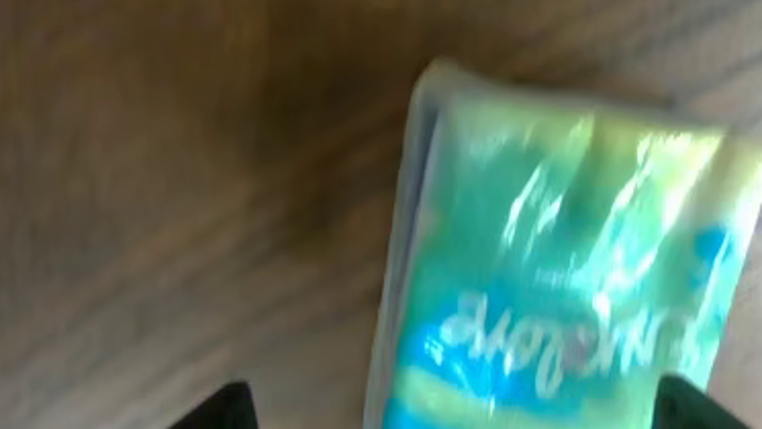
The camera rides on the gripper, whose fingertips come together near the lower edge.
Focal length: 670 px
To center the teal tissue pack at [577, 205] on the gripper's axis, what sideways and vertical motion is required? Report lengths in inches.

right by 0.7 in and up by 1.0 in

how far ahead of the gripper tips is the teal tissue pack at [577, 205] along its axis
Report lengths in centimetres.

approximately 1.6 cm

